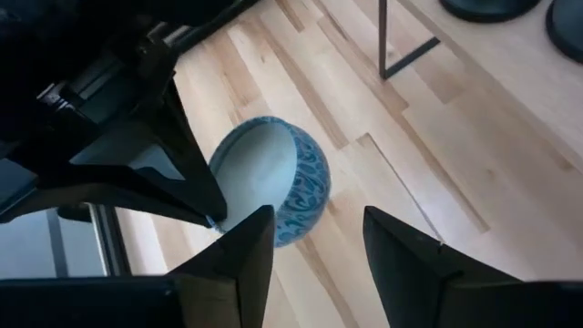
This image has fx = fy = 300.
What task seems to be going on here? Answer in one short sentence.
A robot seems to be picking up or placing a bowl.
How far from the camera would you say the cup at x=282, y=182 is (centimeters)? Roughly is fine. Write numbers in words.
Thirteen centimetres.
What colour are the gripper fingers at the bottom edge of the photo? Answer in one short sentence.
The gripper fingers are black.
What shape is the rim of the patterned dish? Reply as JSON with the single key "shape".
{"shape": "round"}
